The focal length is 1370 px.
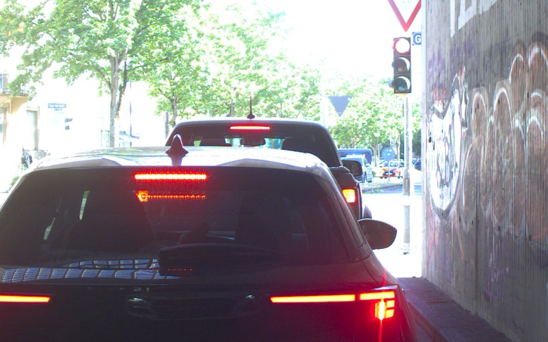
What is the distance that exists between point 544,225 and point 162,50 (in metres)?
51.6

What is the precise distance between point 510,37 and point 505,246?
1676mm

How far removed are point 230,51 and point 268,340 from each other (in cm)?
6312

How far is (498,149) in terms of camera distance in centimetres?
1136

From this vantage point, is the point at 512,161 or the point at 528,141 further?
the point at 512,161

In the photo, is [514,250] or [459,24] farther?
[459,24]

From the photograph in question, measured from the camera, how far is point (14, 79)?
6410cm

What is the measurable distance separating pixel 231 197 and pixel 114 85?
64.1 m

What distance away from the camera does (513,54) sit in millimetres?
10633

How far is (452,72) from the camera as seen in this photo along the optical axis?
14.4 metres

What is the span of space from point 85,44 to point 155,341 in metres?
49.8

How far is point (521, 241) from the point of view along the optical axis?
10.4 metres

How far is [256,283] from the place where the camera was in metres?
4.40

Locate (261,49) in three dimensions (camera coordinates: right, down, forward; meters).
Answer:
(-0.72, -7.00, 79.34)

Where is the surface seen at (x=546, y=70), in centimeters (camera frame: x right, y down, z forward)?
(188, -69, 941)

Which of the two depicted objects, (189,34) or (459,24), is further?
(189,34)

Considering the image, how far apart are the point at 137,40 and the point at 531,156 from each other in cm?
4431

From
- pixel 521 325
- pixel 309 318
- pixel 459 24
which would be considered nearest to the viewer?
pixel 309 318

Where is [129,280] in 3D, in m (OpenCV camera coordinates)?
(-0.47, 0.35, 4.42)

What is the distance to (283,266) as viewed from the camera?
14.8 feet

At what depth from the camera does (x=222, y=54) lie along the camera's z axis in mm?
61296

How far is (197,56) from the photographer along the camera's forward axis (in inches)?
2405

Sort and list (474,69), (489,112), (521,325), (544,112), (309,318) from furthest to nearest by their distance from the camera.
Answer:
(474,69) > (489,112) > (521,325) > (544,112) > (309,318)
